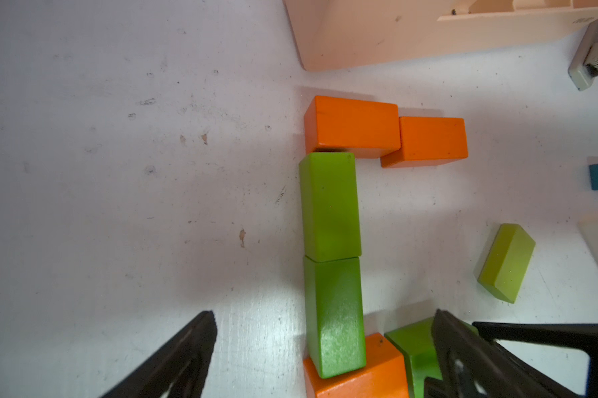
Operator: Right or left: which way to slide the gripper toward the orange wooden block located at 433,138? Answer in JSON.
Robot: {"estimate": "right"}
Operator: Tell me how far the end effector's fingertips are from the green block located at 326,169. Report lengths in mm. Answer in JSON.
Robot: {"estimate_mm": 75}
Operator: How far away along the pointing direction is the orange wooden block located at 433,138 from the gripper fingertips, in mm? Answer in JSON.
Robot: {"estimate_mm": 95}
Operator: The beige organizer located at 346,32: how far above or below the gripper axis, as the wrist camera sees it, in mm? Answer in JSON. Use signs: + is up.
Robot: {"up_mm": 109}
